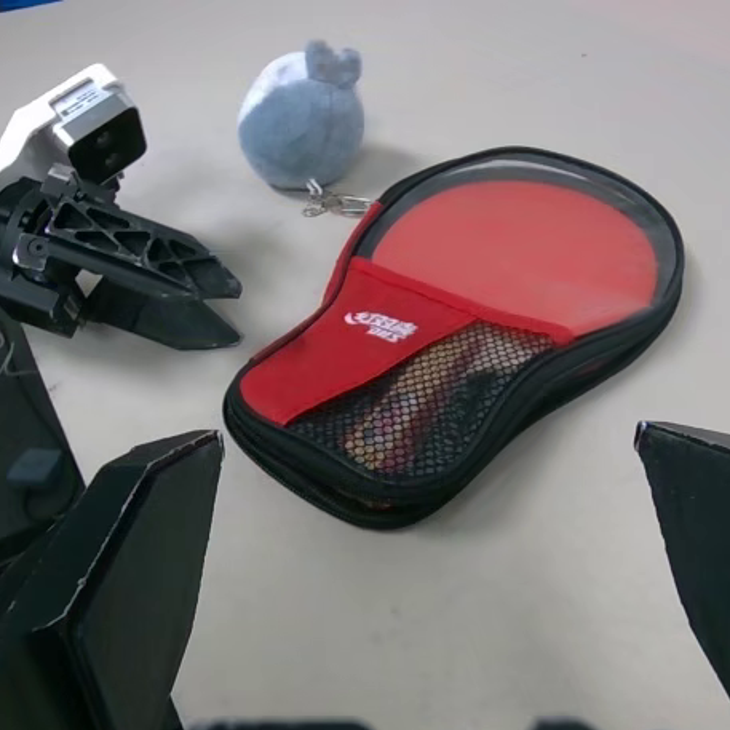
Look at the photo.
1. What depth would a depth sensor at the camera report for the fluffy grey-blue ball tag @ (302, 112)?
369 mm.
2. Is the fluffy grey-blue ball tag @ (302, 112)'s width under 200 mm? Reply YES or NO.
YES.
